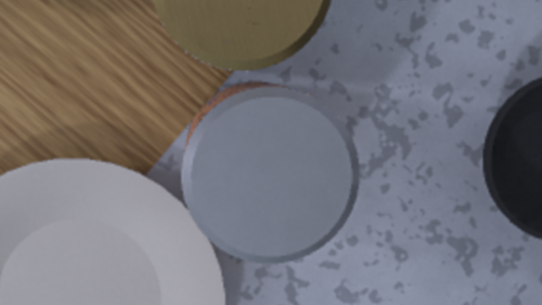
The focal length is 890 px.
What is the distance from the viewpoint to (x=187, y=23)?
35.5 centimetres

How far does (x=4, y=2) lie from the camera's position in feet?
1.494

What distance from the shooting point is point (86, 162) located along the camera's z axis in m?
0.446

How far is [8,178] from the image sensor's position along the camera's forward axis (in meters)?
0.443

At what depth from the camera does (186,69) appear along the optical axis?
1.528 feet

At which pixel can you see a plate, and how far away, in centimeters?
(73, 304), 46.9 centimeters
